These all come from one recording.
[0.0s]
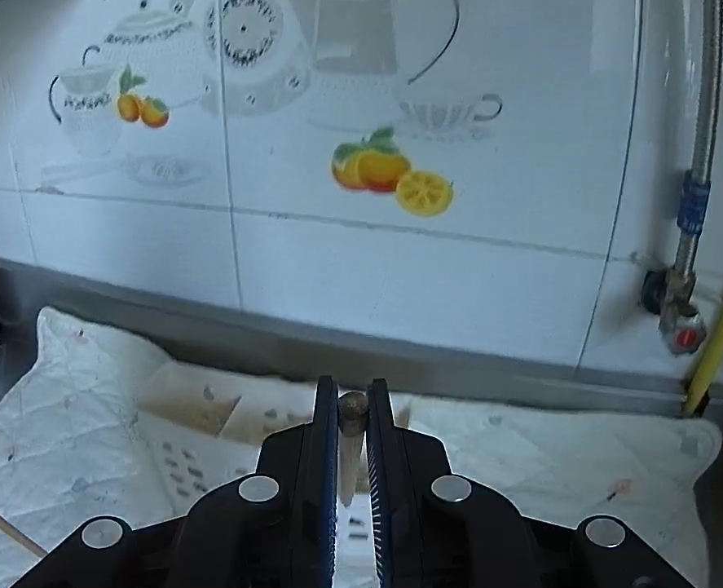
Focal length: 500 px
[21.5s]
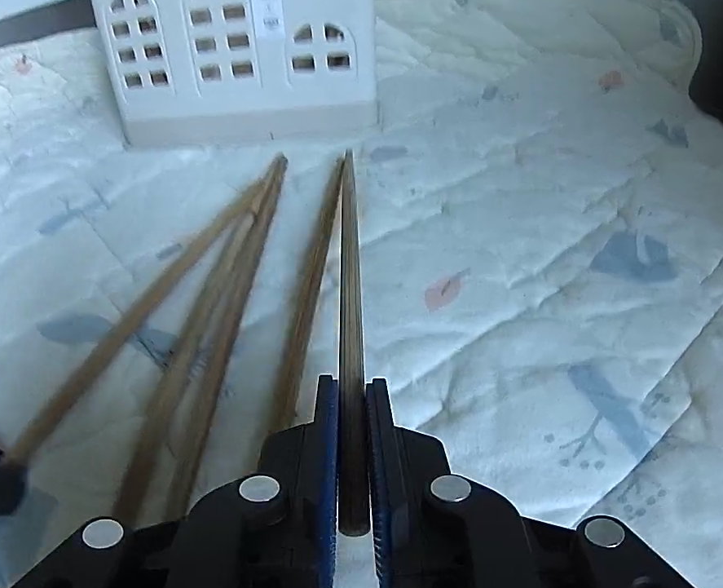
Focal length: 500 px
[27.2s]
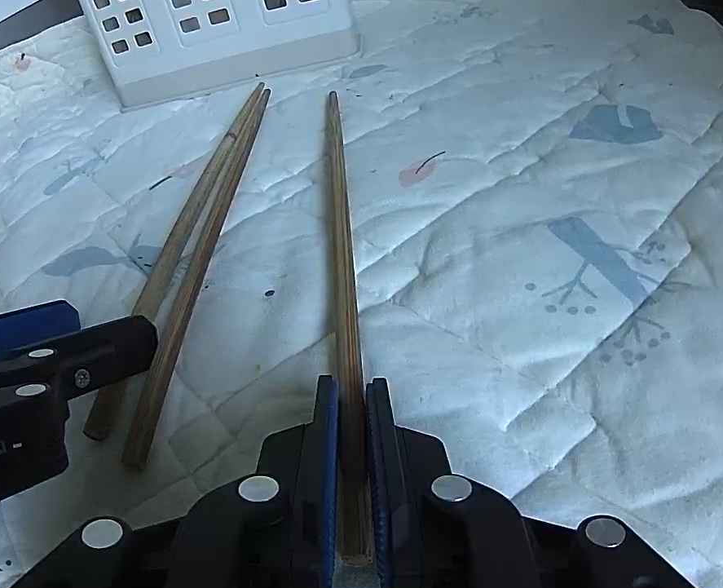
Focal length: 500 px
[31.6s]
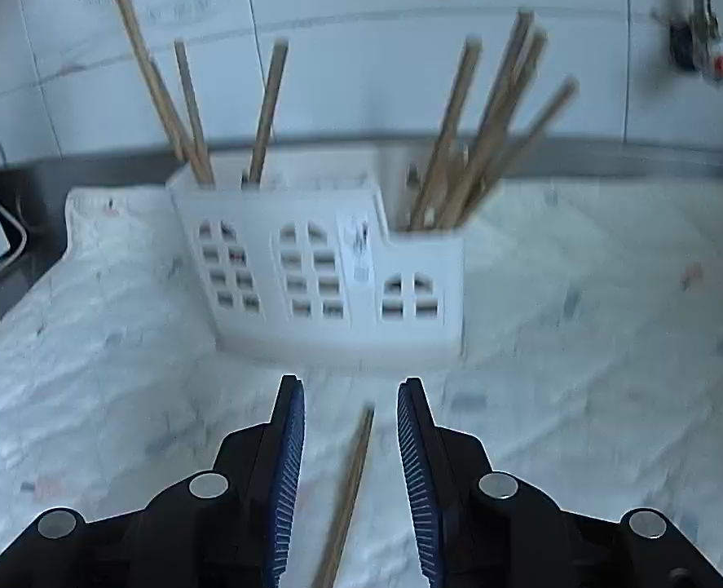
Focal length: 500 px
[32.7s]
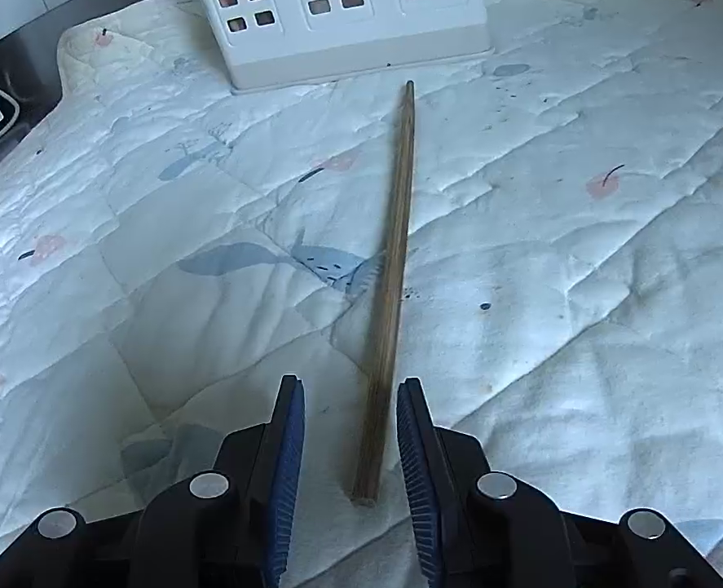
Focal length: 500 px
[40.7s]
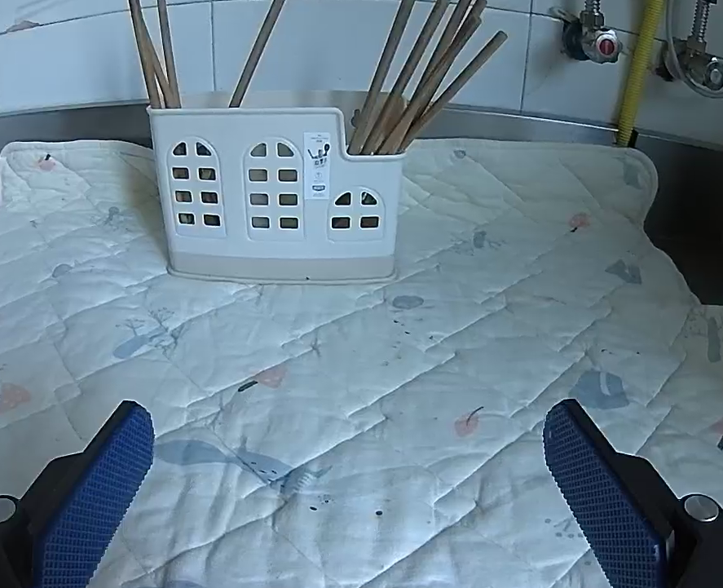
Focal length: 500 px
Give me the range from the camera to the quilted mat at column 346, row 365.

323 mm

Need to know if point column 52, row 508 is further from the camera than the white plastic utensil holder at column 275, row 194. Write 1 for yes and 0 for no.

0

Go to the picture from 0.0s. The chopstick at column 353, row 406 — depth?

122 mm

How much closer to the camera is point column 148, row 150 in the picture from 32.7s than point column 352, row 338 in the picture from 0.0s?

162 mm

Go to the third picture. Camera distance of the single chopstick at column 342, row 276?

162 mm

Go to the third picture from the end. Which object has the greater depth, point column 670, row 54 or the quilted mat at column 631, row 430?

point column 670, row 54

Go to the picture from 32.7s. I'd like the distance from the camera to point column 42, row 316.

210 mm

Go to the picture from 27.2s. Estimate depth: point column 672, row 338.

123 mm

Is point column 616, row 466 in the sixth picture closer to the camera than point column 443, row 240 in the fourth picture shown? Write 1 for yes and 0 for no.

1

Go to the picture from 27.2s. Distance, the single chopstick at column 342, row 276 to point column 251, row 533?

100 mm

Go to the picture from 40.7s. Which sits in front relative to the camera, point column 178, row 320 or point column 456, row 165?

point column 178, row 320

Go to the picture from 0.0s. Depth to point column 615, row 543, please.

65 mm

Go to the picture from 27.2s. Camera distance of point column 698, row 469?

96 mm

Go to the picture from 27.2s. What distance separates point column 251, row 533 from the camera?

73 mm

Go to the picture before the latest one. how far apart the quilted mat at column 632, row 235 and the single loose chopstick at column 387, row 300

92 mm

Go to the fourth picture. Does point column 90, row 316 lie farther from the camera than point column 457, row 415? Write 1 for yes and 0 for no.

1

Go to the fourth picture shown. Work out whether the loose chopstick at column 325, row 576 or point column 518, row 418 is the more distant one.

point column 518, row 418

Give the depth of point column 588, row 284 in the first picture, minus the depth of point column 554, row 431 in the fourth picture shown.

95 mm

